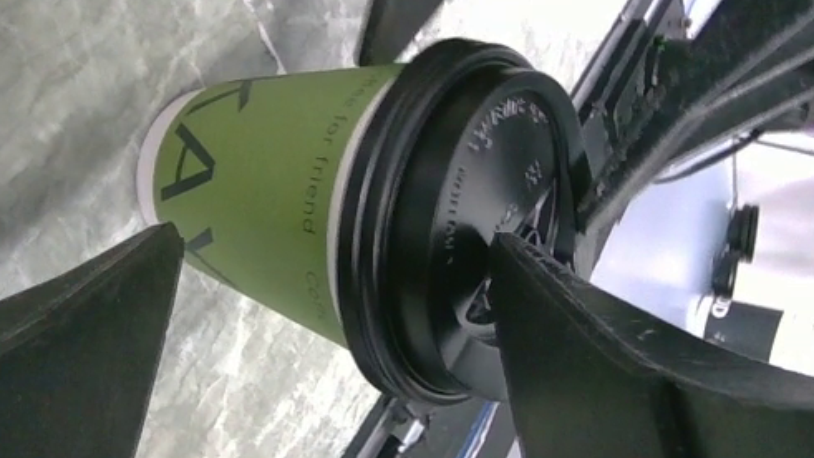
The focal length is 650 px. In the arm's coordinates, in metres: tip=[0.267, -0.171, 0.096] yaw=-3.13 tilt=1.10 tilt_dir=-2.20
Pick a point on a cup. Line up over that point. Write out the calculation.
Cup: at (279, 204)
Where the gripper would land: (331, 245)
Gap right in the picture ≈ -0.005 m
Gap up in the picture ≈ 0.009 m
Picture right, in the arm's axes = (cos(yaw), sin(yaw)) = (cos(-3.13), sin(-3.13)) = (-1.000, -0.012)
Picture up, in the arm's axes = (-sin(yaw), cos(yaw)) = (0.012, -1.000)
Move = gap right · picture right + gap up · picture up = -0.005 · (-1.000, -0.012) + 0.009 · (0.012, -1.000) = (0.005, -0.009) m
Target = tip + move = (0.267, -0.171) + (0.005, -0.009) = (0.272, -0.180) m
Length of the move = √(0.005² + (-0.009)²) = 0.010 m
Lined up before moving (within 0.02 m)? 0.010 < 0.02, so yes
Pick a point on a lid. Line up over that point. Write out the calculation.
Lid: at (468, 233)
Where the gripper would land: (331, 245)
Gap right in the picture ≈ 0.009 m
Gap up in the picture ≈ 0.006 m
Picture right, in the arm's axes = (cos(yaw), sin(yaw)) = (cos(-3.13), sin(-3.13)) = (-1.000, -0.012)
Picture up, in the arm's axes = (-sin(yaw), cos(yaw)) = (0.012, -1.000)
Move = gap right · picture right + gap up · picture up = 0.009 · (-1.000, -0.012) + 0.006 · (0.012, -1.000) = (-0.009, -0.006) m
Target = tip + move = (0.267, -0.171) + (-0.009, -0.006) = (0.258, -0.177) m
Length of the move = √((-0.009)² + (-0.006)²) = 0.011 m
Lined up before moving (within 0.02 m)? 0.011 < 0.02, so yes
